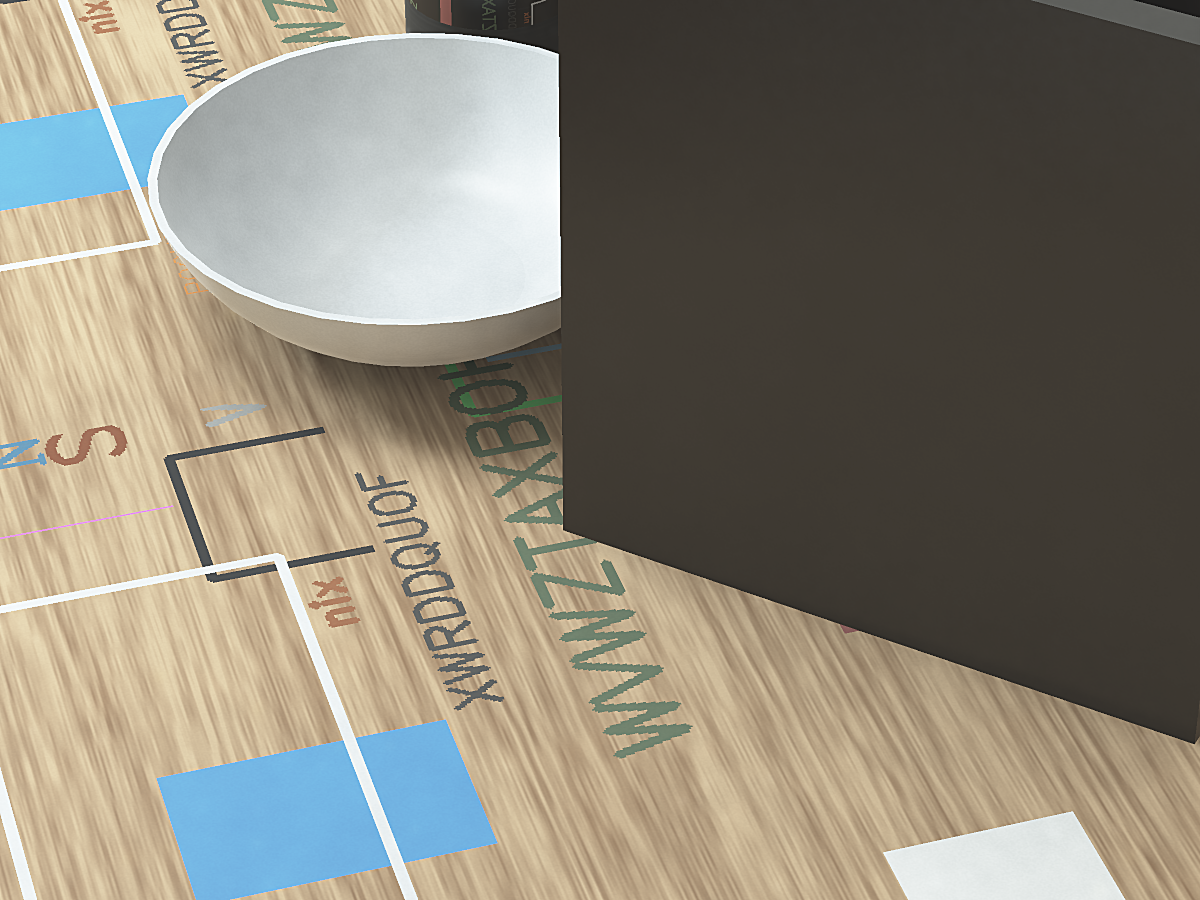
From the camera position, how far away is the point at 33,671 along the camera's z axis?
1118 mm

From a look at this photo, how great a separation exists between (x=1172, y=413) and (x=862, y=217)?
0.097 m

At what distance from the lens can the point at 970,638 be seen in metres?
1.112

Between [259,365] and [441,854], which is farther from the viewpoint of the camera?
[259,365]

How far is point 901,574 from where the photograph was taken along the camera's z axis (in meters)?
1.111

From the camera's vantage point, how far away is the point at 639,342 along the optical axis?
3.648ft

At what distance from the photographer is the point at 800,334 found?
108.1 cm

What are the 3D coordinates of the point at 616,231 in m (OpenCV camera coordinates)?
(0.005, -0.061, 1.093)

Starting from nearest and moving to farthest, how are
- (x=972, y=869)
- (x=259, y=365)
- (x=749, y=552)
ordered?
1. (x=972, y=869)
2. (x=749, y=552)
3. (x=259, y=365)

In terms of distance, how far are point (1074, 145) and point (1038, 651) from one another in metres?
0.167

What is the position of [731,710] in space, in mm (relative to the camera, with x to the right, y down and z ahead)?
(37, 73, 1104)

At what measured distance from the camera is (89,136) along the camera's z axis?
134.0 centimetres

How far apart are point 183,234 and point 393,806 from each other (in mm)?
245

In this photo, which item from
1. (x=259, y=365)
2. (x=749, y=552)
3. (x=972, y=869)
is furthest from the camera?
(x=259, y=365)

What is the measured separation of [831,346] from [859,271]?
0.028 metres

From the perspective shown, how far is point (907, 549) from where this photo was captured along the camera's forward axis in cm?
110.5

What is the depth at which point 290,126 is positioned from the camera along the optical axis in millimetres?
1296

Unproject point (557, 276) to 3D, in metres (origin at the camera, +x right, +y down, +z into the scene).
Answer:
(-0.014, -0.056, 1.265)

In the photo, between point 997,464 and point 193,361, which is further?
point 193,361

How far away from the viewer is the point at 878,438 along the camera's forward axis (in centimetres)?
108.8

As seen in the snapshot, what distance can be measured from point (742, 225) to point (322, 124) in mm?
270

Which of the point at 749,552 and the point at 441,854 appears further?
the point at 749,552

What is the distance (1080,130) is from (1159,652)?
0.532 ft
